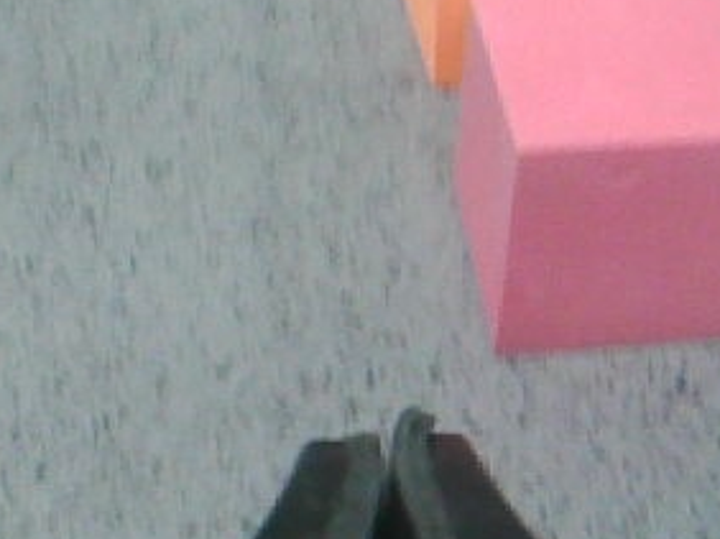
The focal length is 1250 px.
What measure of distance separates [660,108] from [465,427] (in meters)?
0.08

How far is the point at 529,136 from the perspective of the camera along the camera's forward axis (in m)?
0.25

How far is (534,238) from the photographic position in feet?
0.86

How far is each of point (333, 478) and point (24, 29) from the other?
0.30 meters

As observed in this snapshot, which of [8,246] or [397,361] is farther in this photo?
[8,246]

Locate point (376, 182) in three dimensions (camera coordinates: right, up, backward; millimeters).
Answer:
(4, 23, -330)

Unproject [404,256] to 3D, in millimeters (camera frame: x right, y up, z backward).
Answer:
(11, 3, -310)

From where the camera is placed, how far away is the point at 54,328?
0.29m

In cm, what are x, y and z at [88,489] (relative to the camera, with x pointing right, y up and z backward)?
(-5.6, -4.5, -26.2)

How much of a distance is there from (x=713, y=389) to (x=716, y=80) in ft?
0.23

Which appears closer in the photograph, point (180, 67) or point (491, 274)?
point (491, 274)

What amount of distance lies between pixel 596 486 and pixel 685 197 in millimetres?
63

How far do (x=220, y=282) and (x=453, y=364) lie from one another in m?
0.06

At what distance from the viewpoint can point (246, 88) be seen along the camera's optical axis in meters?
0.36

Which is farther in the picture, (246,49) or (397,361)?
(246,49)

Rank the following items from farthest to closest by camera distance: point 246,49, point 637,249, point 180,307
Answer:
point 246,49 > point 180,307 > point 637,249

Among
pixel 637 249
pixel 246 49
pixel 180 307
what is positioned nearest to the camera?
pixel 637 249

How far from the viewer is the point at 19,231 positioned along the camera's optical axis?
317 mm

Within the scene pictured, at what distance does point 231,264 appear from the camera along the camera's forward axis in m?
0.31

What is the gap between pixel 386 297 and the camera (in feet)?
0.98

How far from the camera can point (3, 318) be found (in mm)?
296

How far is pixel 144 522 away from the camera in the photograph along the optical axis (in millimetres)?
256

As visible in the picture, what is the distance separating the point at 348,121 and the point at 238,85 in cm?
3.6
